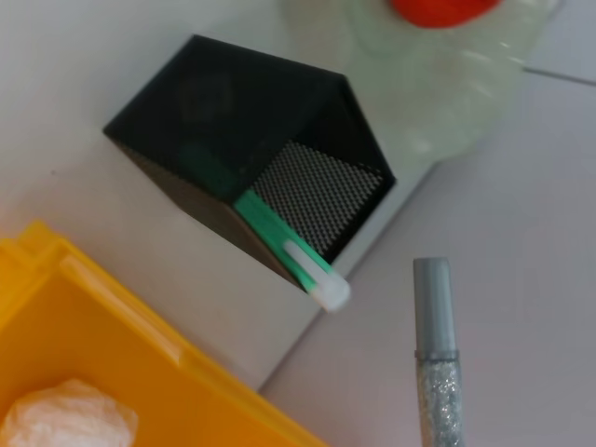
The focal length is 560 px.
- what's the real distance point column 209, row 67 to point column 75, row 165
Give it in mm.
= 81
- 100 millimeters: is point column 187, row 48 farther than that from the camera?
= yes
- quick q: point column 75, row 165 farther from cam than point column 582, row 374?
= no
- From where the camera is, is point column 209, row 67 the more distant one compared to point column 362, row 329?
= no
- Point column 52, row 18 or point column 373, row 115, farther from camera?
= point column 373, row 115
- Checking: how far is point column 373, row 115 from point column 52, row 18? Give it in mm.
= 225
